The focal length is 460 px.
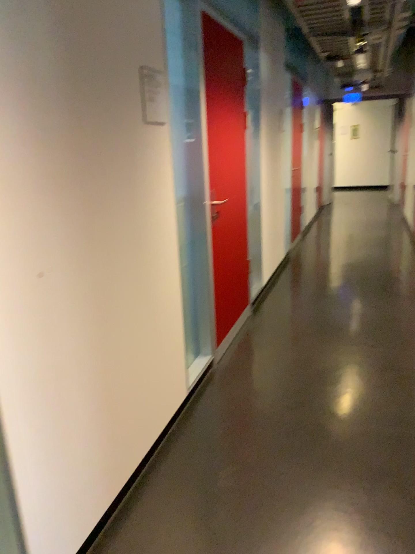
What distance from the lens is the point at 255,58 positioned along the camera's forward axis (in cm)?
338

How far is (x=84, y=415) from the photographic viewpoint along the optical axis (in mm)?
1557

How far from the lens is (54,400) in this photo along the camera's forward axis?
1400mm

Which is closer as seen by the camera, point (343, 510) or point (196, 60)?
point (343, 510)

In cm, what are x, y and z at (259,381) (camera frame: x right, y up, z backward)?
(32, -66, -278)

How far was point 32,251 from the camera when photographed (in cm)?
127

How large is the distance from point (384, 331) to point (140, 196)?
7.70 feet

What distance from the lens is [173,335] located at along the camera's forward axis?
7.54ft

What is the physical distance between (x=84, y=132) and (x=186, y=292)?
4.14 feet

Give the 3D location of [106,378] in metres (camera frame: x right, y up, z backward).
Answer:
(-0.37, -0.39, -1.68)

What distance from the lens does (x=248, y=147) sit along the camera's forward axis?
361 centimetres

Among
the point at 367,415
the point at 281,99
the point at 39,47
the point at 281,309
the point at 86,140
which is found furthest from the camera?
the point at 281,99

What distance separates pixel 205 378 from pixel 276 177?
238 centimetres

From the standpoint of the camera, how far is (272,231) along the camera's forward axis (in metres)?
4.46

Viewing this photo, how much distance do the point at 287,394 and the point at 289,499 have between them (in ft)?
2.68

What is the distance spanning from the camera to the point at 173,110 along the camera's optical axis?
215 centimetres

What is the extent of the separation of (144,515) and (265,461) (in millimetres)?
585

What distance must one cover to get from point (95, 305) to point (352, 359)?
6.53 ft

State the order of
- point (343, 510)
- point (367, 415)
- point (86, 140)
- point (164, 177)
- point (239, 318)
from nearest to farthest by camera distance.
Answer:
point (86, 140), point (343, 510), point (164, 177), point (367, 415), point (239, 318)

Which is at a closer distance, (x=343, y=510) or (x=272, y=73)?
(x=343, y=510)

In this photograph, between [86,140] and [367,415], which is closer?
[86,140]

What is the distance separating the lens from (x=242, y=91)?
10.5 ft

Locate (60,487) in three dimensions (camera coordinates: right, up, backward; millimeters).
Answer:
(-459, -679, -1447)
